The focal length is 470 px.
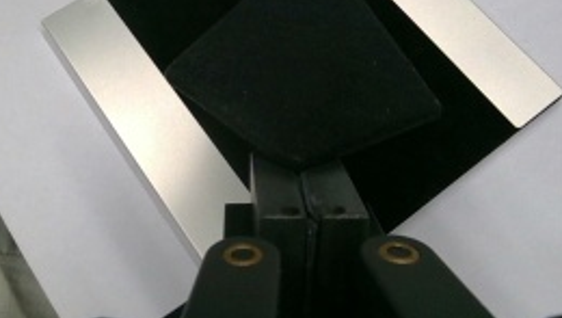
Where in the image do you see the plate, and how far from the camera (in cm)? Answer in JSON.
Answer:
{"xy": [139, 111], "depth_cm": 19.2}

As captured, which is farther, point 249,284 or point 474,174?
point 474,174

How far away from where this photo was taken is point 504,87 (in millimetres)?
203

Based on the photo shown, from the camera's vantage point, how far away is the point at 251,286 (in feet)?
0.21

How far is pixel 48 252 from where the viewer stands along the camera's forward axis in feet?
0.57

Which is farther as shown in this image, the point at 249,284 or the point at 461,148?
the point at 461,148

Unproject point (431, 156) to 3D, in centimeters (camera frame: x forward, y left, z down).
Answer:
(19.2, -5.9, -0.1)

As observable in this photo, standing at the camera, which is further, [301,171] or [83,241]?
[83,241]

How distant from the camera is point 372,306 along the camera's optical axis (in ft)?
0.22

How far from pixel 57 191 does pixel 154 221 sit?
0.04m

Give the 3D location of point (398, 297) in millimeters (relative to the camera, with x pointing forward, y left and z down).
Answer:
(63, -15, 18)

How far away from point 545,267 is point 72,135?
19.2 cm

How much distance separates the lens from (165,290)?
6.81 inches

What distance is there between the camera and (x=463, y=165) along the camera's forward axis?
19.2 centimetres

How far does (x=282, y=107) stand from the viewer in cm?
9.6

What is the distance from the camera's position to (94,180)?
183mm

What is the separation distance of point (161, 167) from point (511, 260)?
139 mm

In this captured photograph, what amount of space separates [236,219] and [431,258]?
0.120 feet
